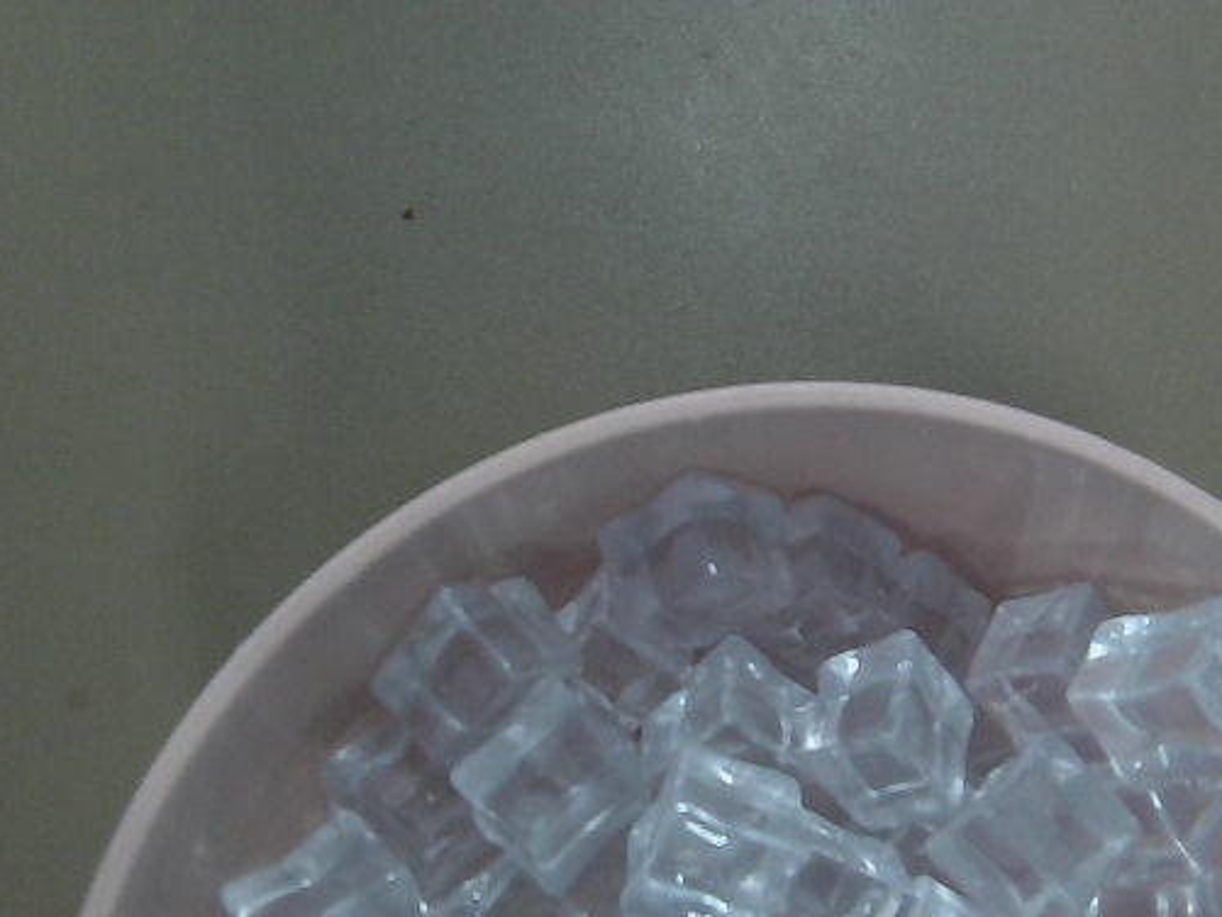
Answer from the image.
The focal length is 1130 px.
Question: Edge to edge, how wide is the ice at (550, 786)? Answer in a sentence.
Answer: A grasp on the ice at (550, 786) requires a jaw opening of about 28 millimeters.

